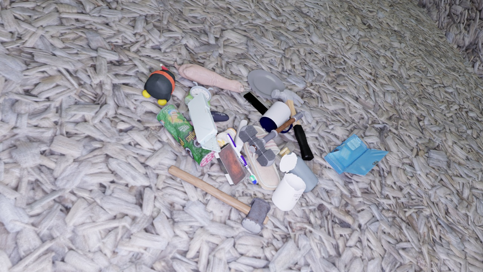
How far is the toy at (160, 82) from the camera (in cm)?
118.5
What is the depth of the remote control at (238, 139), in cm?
118.4
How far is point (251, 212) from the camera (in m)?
0.997
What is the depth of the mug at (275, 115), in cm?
129.4
